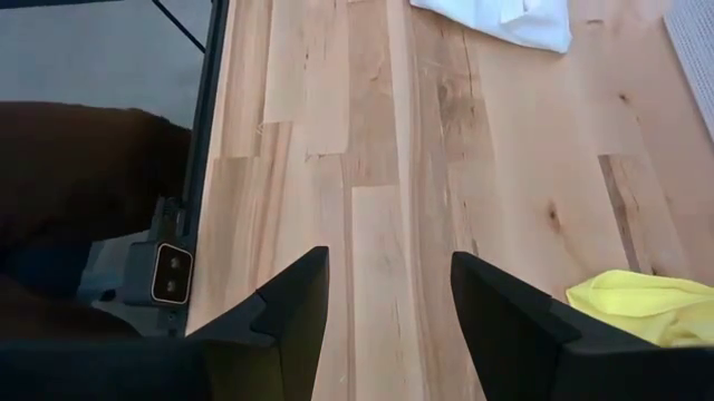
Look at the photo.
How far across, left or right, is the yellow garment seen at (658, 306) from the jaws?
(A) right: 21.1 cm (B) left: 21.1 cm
(A)
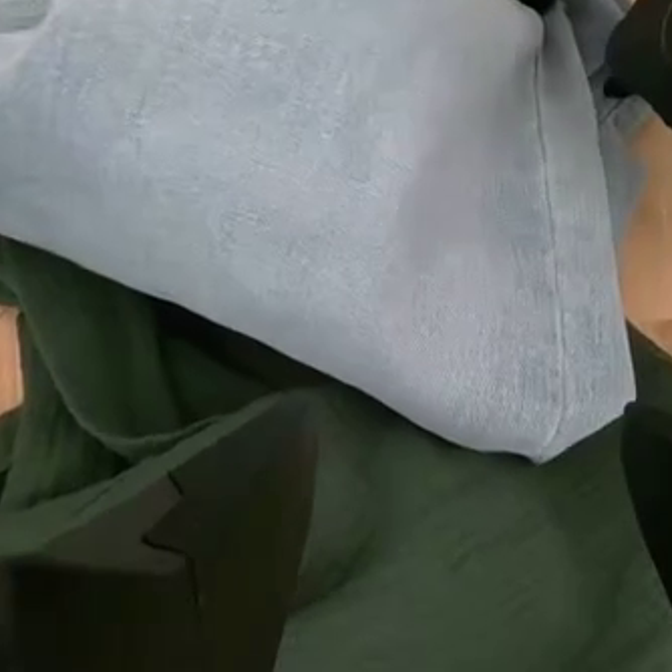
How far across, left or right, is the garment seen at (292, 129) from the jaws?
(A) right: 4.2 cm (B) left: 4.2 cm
(B)
